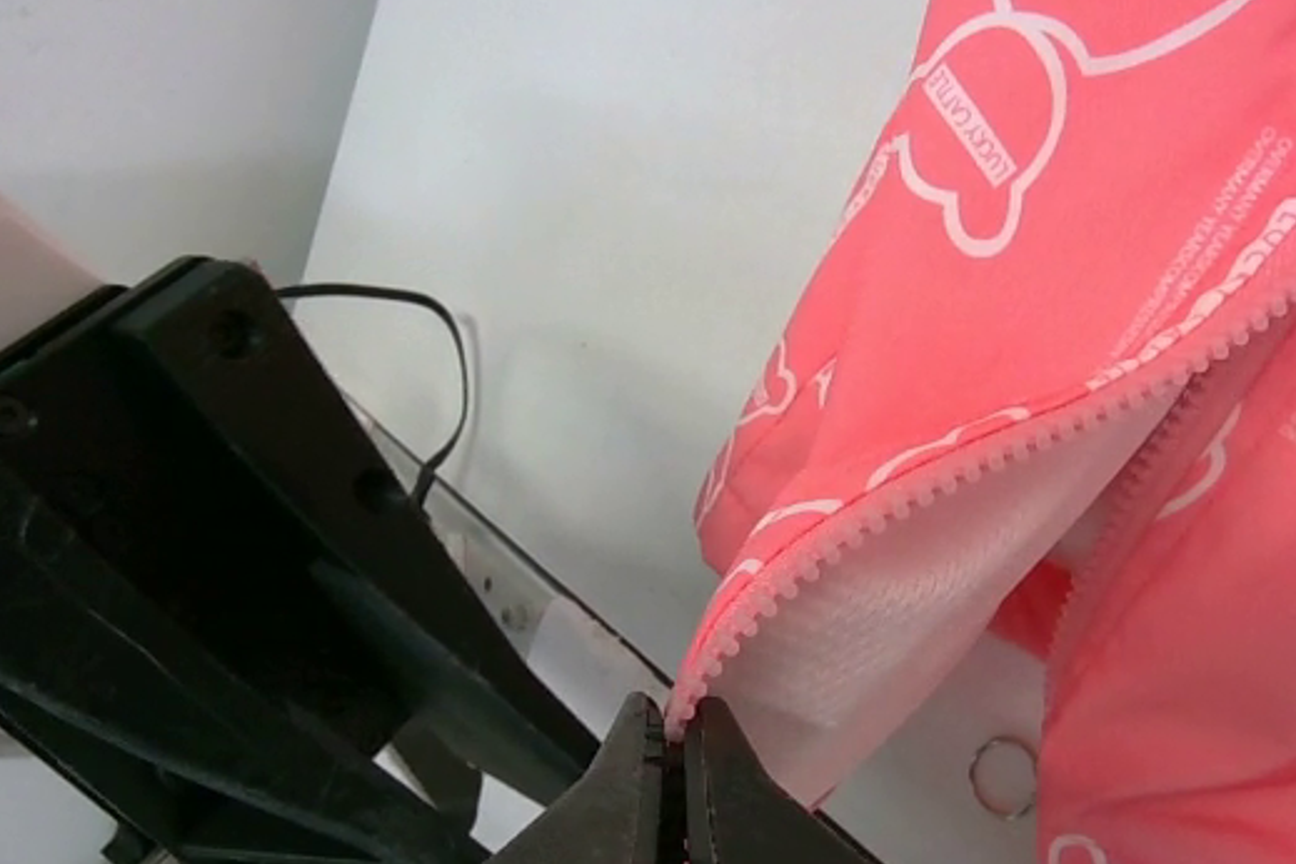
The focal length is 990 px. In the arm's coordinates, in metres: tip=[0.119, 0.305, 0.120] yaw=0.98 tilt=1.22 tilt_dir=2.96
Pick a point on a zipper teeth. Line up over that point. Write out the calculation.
Zipper teeth: pixel (1017, 445)
Going straight down, the gripper lands at: (1079, 731)
Error right in the image ≈ 0.047 m, ignoring height (the point only appears left of the landing spot because of the viewpoint)
Error up in the image ≈ 0.035 m
Image right, in the arm's axes = (cos(yaw), sin(yaw)) = (cos(0.98), sin(0.98)) = (0.557, 0.830)
Image up, in the arm's axes = (-sin(yaw), cos(yaw)) = (-0.830, 0.557)
Move = error right × image right + error up × image up = 0.047 × (0.557, 0.830) + 0.035 × (-0.830, 0.557) = (-0.003, 0.059) m
New position = tip + move = (0.119, 0.305) + (-0.003, 0.059) = (0.116, 0.364) m
Length of the move = √((-0.003)² + 0.059²) = 0.059 m
Already lined up (within 0.02 m)? 0.059 ≥ 0.02, so no
